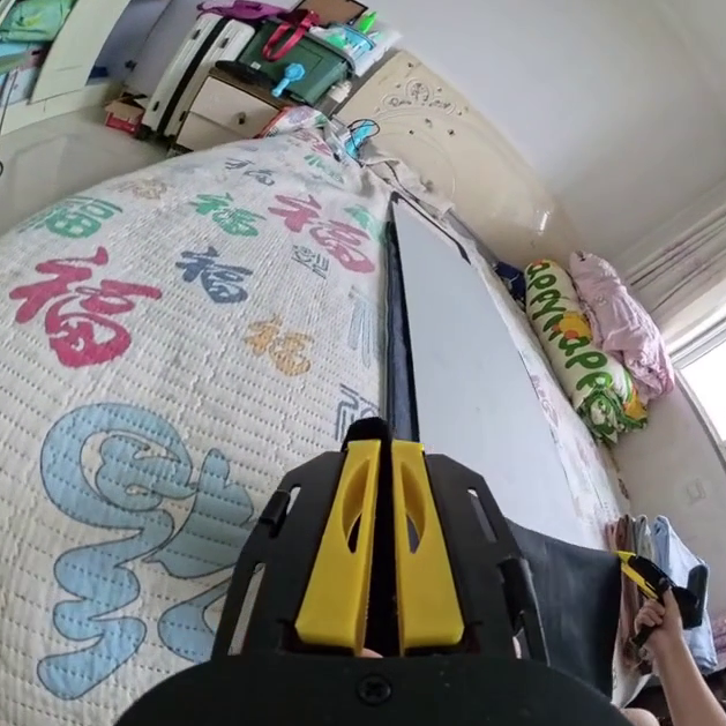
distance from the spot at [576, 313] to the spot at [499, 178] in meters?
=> 1.16m
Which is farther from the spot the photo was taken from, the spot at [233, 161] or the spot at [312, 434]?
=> The spot at [233, 161]
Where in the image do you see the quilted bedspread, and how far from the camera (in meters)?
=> [113, 332], 0.25m
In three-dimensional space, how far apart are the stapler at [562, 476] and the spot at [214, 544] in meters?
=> I can't answer that: there isn't a stapler in the photo.
